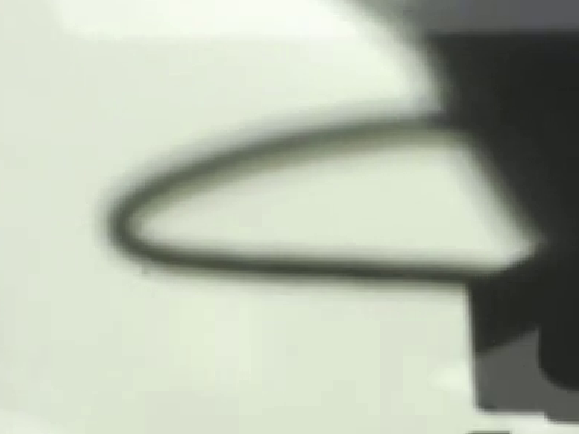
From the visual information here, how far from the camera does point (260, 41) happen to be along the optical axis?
0.191 m

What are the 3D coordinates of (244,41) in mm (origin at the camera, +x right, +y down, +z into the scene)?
(-7, -29, 192)

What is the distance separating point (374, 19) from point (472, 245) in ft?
0.138

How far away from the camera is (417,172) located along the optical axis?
190 millimetres

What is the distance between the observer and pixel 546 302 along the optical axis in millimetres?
191

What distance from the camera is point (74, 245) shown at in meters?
0.218

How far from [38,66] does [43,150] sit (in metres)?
0.015

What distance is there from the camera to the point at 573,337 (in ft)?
0.630

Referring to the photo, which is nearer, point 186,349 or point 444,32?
point 444,32

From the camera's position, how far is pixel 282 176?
19.9 cm

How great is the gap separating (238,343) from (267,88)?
0.170ft

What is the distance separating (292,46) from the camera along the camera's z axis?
7.45 inches

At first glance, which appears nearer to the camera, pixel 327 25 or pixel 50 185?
pixel 327 25

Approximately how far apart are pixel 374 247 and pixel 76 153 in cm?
5.6

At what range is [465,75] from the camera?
7.13 inches

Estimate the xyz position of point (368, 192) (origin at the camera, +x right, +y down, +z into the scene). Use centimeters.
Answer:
(1.4, -0.4, 19.5)

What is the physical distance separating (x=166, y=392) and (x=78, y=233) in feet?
0.117

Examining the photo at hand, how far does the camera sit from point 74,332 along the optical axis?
22.6 cm

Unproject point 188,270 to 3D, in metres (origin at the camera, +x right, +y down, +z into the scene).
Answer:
(-0.018, 0.010, 0.213)

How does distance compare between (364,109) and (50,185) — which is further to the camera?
(50,185)

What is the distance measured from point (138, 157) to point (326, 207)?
34mm
